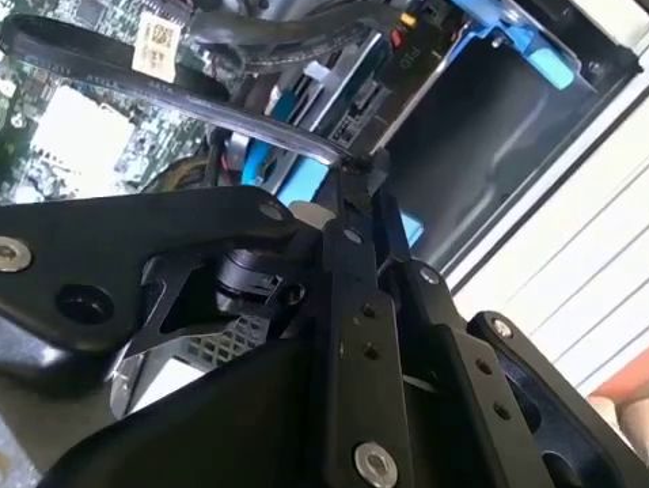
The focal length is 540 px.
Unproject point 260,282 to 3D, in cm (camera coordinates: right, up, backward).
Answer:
(-1.3, -0.7, -10.6)

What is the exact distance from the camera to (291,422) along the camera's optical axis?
0.074 metres

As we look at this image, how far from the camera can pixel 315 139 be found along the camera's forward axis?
0.148m

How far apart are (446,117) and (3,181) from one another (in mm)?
263

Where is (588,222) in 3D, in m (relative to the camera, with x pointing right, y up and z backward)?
(0.188, 0.015, -0.374)

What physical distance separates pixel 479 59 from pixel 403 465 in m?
0.242

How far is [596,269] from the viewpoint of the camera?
0.396 metres

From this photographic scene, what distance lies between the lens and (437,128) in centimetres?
26.6

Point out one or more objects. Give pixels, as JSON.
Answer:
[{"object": "flat black disk wire", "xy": [179, 87]}]

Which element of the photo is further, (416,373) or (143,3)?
(143,3)

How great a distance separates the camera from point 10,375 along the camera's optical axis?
6.6 centimetres

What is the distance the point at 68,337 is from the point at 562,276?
39.4 cm

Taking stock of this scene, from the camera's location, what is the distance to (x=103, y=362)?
2.64 inches

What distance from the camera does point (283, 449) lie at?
70 mm

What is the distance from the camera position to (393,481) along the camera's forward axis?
6.4cm

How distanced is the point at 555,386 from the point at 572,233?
12.20 inches

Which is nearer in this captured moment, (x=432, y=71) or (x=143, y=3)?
(x=432, y=71)

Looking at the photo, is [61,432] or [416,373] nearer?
[61,432]
